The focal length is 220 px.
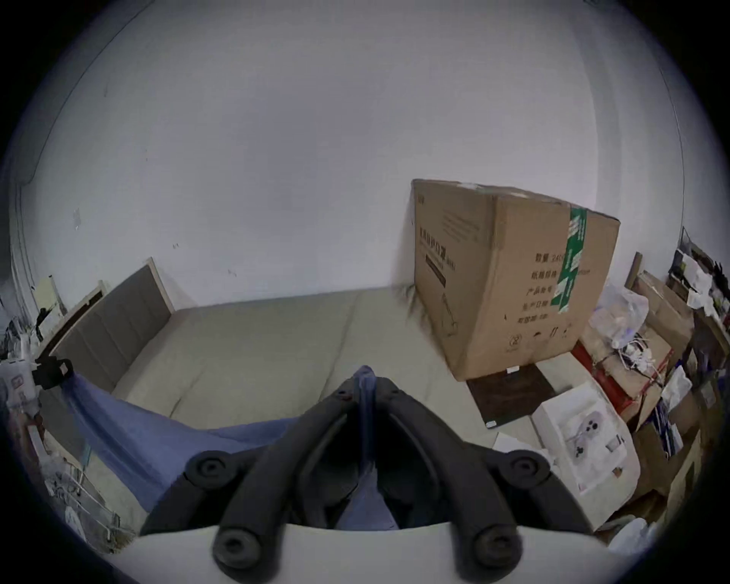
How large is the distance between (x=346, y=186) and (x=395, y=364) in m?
0.707

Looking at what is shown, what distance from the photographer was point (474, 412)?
18.02 inches

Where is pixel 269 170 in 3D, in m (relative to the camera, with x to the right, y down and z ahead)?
(-0.404, -0.517, 0.761)

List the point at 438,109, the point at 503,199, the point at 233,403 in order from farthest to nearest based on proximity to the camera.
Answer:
the point at 438,109 > the point at 233,403 > the point at 503,199

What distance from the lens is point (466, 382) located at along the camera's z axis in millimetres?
545

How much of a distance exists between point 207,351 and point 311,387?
1.711 feet

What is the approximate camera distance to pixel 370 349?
2.301 feet

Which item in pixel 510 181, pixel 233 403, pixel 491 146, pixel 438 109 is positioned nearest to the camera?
pixel 233 403

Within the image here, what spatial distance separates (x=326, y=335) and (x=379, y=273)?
41.6cm

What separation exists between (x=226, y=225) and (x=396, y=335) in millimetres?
907

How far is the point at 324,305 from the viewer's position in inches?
37.60

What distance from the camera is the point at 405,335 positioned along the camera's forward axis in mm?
744

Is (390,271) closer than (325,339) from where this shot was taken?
No

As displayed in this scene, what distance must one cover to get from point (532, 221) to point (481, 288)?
179 mm

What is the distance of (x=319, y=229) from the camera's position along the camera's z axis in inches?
36.01

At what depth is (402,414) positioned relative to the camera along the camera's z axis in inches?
2.86

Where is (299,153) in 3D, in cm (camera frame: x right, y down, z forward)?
(-26.7, -56.8, 74.0)

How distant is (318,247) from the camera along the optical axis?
95.5 cm

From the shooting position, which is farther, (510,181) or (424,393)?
(510,181)

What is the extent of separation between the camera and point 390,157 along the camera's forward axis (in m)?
0.771

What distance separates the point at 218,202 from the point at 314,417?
42.85 inches

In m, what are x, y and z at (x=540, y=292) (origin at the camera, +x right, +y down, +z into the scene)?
(0.418, 0.000, 0.406)
